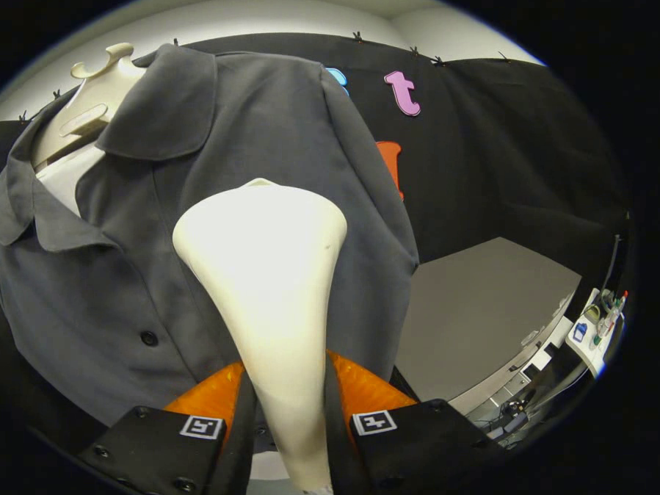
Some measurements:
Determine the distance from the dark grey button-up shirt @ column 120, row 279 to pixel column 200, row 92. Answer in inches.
My estimate is 6.5 in.
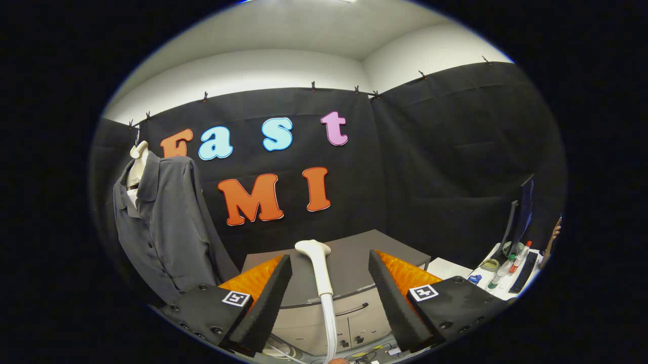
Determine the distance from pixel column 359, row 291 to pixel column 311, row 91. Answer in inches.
My estimate is 56.1 in.
